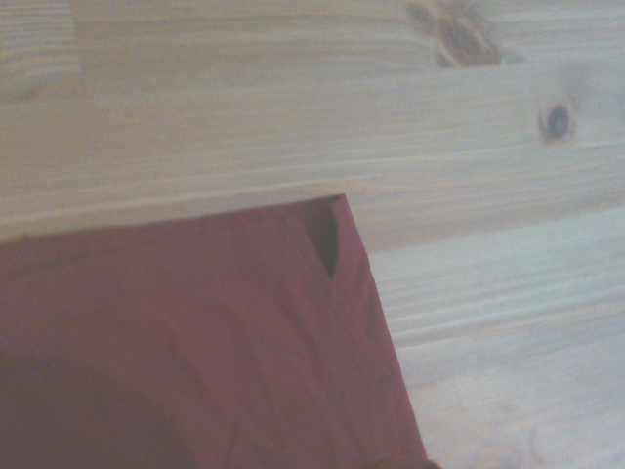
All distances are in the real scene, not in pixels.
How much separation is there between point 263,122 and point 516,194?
0.426 feet

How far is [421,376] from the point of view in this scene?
0.863ft

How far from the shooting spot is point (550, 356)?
0.282 meters

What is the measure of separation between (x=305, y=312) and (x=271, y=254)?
1.13 inches

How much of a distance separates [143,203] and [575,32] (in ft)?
0.809

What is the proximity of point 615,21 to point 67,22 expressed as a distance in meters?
0.286

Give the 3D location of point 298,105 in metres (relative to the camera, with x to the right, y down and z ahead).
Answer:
(-0.005, -0.062, 0.270)

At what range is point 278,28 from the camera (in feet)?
0.898

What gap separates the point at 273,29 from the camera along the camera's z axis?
27.3 cm

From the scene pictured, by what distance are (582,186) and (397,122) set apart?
104 millimetres

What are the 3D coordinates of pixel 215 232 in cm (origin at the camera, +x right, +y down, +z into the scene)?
(-4.0, -0.4, 25.2)

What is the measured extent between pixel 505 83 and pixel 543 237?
3.19 inches

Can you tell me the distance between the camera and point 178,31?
0.260 m

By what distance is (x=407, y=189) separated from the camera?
0.911 ft

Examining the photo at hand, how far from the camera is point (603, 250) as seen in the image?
301 mm

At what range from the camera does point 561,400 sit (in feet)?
0.917

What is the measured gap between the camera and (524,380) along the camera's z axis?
0.276 m

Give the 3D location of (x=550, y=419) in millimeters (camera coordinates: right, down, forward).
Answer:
(111, 83, 276)
